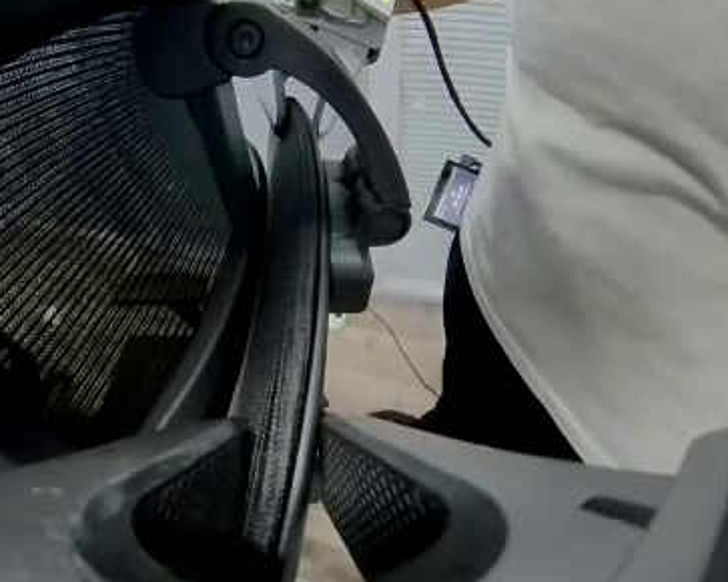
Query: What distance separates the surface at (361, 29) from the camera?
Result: 21.7 centimetres
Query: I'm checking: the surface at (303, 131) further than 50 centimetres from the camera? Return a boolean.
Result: false
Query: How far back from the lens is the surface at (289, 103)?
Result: 24.7 centimetres
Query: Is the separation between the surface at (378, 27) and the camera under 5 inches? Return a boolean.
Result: false
